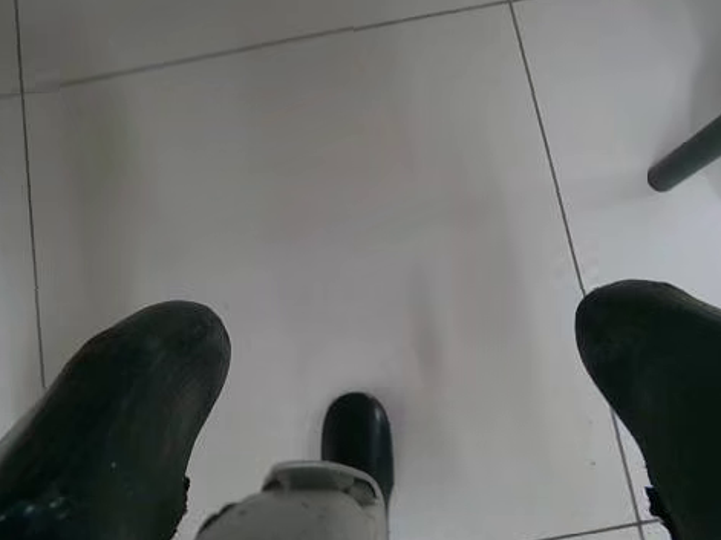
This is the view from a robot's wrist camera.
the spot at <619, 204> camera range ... 25.4 in
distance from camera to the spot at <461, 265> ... 24.9 in
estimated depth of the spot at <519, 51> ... 26.8 in
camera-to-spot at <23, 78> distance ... 27.6 in
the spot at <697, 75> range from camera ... 26.6 in
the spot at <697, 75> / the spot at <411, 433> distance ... 19.4 in
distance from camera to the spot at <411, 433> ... 23.9 in
